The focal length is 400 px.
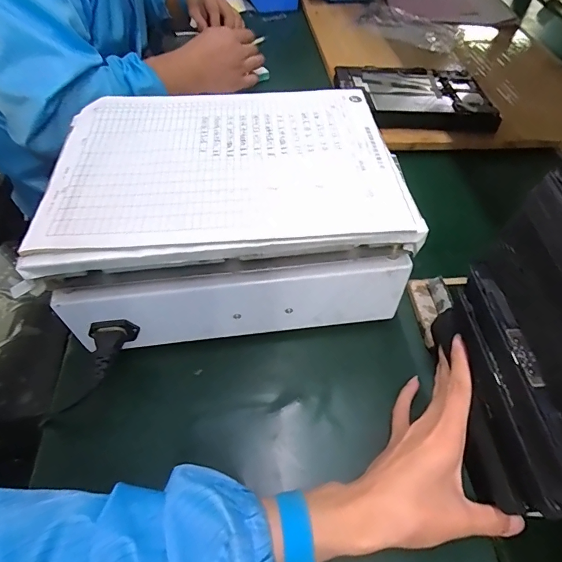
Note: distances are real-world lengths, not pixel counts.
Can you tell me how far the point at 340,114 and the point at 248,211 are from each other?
0.159 m

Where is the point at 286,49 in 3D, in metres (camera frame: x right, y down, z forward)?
(0.013, -0.550, 0.910)

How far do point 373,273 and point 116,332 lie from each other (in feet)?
0.743

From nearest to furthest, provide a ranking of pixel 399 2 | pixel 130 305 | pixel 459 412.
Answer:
pixel 459 412, pixel 130 305, pixel 399 2

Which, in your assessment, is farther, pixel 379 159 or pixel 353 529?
pixel 379 159

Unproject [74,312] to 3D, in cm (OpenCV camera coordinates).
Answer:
(-17.2, 2.6, 33.2)

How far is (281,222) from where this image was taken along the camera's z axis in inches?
11.73

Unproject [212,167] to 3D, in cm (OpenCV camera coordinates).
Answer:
(-6.0, -9.9, 34.1)

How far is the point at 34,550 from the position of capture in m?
0.242

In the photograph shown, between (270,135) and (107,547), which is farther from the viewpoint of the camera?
(270,135)

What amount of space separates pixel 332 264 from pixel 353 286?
0.035m

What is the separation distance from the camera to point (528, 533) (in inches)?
11.96

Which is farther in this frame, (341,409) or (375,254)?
(341,409)

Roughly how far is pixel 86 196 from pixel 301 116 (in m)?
0.212

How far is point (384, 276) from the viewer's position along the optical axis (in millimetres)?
341

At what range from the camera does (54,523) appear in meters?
0.255

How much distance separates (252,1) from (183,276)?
0.918 metres

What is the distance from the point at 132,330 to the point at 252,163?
0.184m

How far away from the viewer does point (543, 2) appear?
1.100m

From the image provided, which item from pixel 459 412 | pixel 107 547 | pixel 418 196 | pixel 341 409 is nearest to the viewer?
pixel 107 547

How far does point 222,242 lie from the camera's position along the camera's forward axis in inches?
11.33

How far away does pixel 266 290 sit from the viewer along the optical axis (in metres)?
0.339

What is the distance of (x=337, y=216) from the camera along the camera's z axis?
300 millimetres
